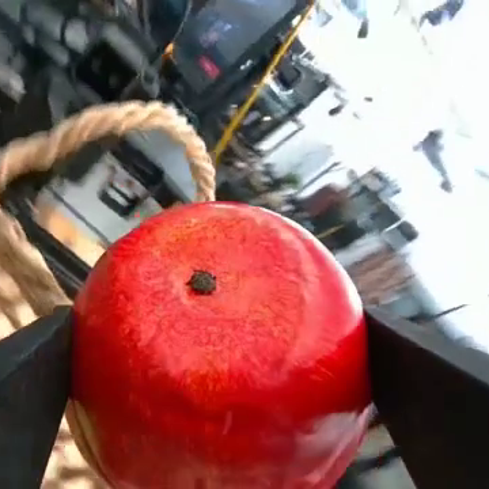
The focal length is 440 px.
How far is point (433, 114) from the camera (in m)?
4.000
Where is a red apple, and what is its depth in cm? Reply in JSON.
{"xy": [220, 387], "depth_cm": 8.3}
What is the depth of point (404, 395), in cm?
8.7
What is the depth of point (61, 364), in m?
0.093
